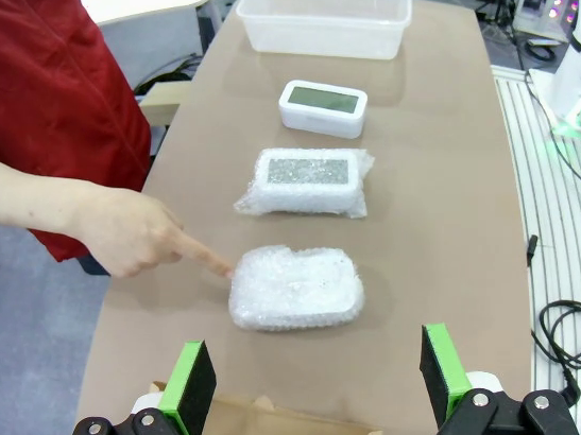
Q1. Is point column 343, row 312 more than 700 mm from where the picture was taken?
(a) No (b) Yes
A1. a

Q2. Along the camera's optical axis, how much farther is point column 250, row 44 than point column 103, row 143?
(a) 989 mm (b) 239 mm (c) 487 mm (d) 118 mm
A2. d

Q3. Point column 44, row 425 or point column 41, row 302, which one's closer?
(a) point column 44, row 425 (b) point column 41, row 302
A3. a

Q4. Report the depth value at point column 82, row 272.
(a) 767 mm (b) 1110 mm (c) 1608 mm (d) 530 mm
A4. c

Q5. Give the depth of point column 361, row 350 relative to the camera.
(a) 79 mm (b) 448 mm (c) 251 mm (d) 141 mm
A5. b

